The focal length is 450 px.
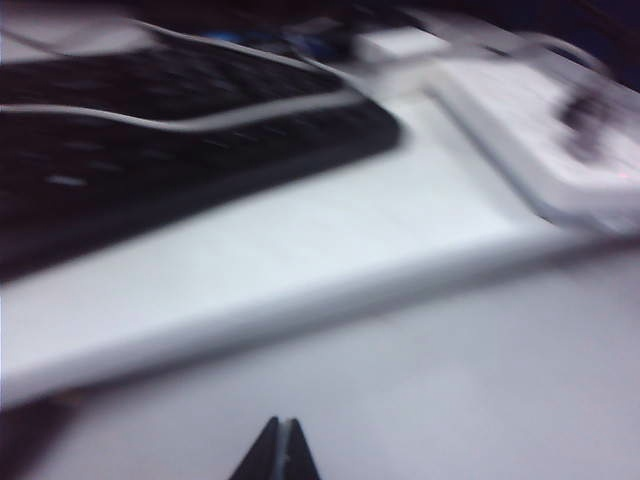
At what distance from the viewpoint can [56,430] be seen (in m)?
0.189

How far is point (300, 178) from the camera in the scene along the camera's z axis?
0.259 m

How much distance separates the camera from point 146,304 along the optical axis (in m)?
0.179

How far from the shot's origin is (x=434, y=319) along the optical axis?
266 millimetres

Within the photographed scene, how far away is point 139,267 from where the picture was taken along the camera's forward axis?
0.635 feet

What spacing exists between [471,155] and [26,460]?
29.3 cm

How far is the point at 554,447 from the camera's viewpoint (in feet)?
0.712

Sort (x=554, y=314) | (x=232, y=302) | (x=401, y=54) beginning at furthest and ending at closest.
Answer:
(x=401, y=54), (x=554, y=314), (x=232, y=302)

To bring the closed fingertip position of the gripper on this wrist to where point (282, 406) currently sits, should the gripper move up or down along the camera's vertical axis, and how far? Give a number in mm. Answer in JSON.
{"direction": "down", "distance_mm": 39}

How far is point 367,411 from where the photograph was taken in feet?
0.712

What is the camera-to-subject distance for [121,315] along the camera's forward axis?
6.84 inches

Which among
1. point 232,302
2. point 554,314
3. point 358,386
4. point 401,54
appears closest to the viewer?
point 232,302

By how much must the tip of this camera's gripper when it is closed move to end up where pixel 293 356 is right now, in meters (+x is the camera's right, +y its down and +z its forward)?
(-0.009, 0.021, 0.138)

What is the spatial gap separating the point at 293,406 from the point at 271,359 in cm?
2.7

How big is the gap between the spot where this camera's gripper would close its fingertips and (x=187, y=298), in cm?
10.3

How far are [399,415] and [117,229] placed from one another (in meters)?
0.155

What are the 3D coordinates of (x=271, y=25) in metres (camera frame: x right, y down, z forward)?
(-0.054, -0.205, 0.434)

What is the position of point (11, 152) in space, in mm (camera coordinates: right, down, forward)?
(-136, -38, 196)

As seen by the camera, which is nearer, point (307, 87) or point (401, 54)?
point (307, 87)

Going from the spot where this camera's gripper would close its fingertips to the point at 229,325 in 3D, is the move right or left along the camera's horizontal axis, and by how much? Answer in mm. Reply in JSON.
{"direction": "left", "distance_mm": 31}

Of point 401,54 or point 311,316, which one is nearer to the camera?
point 311,316

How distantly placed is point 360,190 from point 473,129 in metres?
0.121

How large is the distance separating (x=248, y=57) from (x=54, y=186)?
0.171 m

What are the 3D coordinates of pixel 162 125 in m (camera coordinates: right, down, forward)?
(-0.084, -0.059, 0.232)

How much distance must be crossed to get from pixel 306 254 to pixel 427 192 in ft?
0.311

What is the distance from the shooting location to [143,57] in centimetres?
28.2

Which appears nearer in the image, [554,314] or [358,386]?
[358,386]
